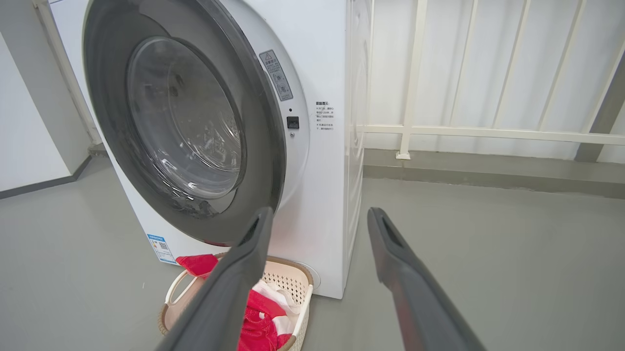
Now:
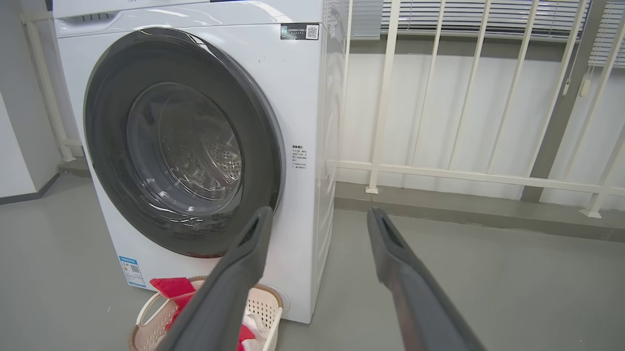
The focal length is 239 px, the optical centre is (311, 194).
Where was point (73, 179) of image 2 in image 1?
[104, 161]
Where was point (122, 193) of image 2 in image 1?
[138, 170]
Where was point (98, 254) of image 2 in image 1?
[130, 232]
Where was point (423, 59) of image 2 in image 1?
[462, 0]
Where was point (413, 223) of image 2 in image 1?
[450, 190]
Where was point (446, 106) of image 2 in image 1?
[491, 52]
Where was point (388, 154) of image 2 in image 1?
[421, 114]
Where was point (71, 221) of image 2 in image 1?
[104, 201]
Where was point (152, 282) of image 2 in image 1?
[178, 260]
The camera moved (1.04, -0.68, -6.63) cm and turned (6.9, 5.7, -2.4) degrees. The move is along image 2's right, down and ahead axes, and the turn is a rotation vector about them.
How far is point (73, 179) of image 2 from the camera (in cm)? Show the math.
Match in image 1: (104, 161)
Lens distortion: too large to triangulate
Depth by eye ≈ 169.4 cm
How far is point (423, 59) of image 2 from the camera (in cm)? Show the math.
Match in image 1: (462, 0)
Lens distortion: too large to triangulate
Depth by eye ≈ 123.8 cm
